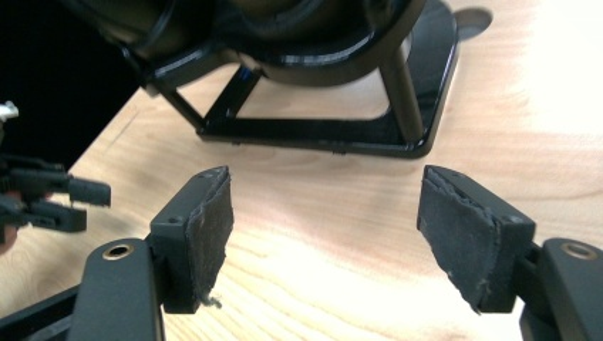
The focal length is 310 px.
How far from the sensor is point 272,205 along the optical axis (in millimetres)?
264

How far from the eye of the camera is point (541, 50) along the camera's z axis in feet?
0.750

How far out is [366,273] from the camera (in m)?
0.195

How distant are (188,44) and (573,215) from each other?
0.910 ft

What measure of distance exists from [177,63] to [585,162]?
0.931 ft

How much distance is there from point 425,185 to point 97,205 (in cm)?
32.4

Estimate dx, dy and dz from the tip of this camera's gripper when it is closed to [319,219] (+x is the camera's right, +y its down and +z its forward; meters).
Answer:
(0.006, 0.028, 0.122)

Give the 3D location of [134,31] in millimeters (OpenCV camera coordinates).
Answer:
(-126, -106, 232)

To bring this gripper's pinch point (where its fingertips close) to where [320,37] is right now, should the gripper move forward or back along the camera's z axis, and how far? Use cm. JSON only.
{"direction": "forward", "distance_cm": 5.4}

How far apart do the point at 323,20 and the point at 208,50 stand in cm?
11.5

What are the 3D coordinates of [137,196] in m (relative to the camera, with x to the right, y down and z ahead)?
(-0.197, 0.031, 0.372)

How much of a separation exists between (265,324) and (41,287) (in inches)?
12.46

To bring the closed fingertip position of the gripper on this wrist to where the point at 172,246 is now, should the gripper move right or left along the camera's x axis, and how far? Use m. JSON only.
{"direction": "left", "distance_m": 0.038}

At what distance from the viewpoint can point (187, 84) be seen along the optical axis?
0.261 metres

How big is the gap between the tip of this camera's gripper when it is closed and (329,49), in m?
0.090

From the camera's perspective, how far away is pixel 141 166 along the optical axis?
0.408m

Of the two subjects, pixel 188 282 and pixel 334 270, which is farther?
pixel 334 270

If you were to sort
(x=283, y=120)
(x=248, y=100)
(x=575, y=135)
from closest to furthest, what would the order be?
(x=575, y=135)
(x=283, y=120)
(x=248, y=100)

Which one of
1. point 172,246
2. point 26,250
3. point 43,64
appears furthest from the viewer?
point 43,64

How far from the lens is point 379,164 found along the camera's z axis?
0.237m

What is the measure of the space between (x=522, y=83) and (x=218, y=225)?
23.9cm

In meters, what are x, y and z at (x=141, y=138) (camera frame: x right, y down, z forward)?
(-0.236, -0.049, 0.458)

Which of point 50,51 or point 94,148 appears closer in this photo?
point 94,148

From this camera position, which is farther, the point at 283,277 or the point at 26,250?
the point at 26,250

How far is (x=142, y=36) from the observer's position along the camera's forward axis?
0.776ft

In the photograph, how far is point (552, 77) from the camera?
21.2 cm

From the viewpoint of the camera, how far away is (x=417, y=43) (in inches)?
10.98
